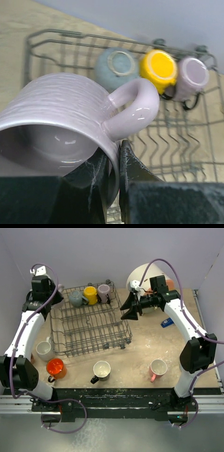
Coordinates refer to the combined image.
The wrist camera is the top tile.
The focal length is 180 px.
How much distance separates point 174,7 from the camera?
1.241ft

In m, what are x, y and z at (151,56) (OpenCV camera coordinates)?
(0.085, -0.118, 0.384)

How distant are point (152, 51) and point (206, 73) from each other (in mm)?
143

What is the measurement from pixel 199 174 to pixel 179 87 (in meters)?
0.235

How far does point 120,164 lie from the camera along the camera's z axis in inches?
3.67

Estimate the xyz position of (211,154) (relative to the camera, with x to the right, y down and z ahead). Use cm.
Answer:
(27.6, 11.9, 48.0)

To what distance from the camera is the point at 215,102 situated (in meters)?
0.523

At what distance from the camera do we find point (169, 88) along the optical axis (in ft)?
1.383

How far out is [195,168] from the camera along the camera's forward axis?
45.5cm

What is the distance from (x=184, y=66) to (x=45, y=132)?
346mm

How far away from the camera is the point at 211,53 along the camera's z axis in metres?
0.483

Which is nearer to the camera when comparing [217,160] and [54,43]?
[54,43]

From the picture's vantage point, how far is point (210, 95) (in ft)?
1.720

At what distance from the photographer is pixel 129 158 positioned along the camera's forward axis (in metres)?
0.102

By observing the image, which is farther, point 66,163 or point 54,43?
point 54,43

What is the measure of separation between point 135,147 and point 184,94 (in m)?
0.173

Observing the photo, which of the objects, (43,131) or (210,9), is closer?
(43,131)
